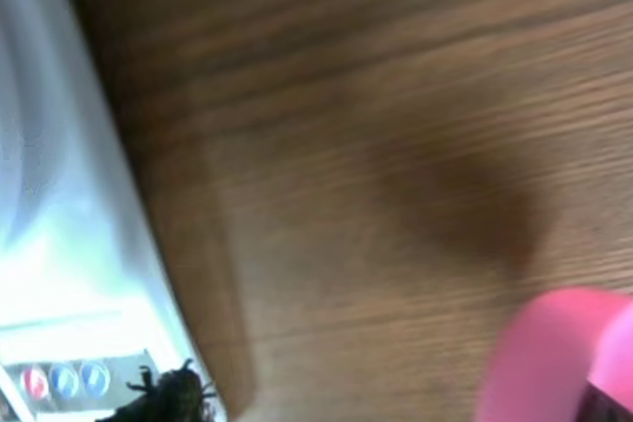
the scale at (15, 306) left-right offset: Left: 12.3 cm
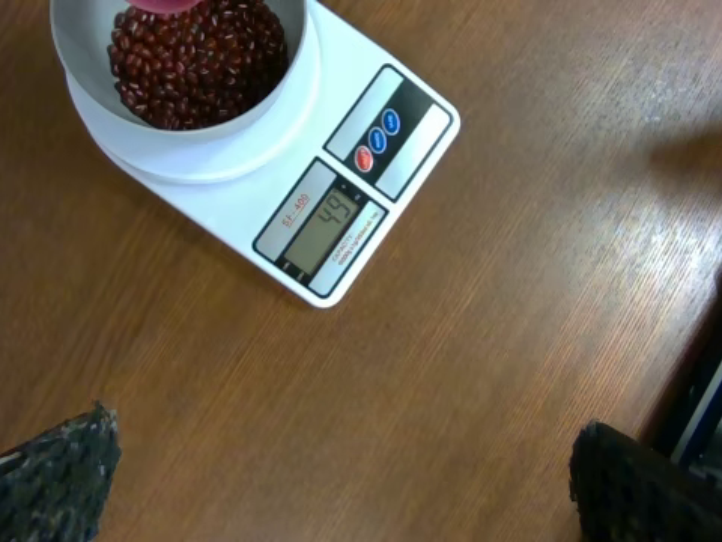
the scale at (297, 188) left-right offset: Left: 3.3 cm
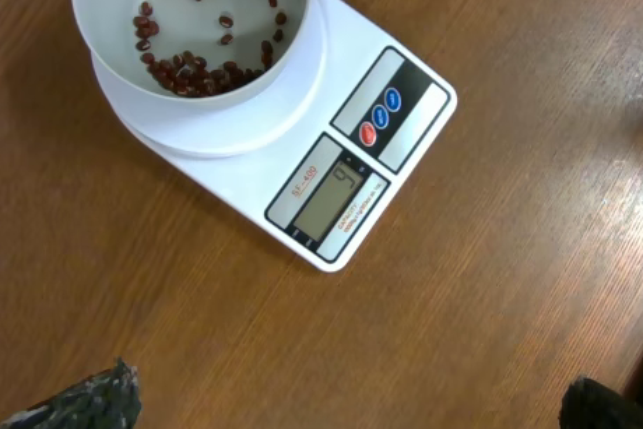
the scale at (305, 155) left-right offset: Left: 3.3 cm
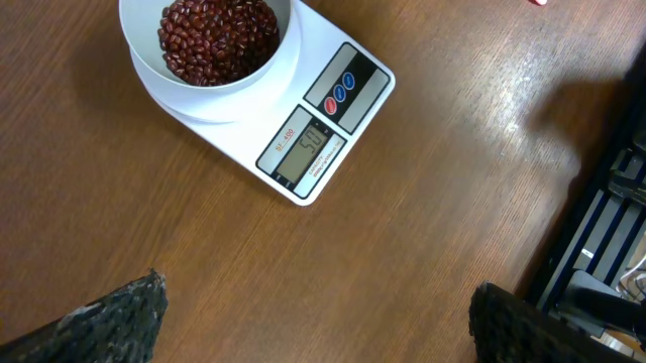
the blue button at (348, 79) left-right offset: Right: 2.3 cm
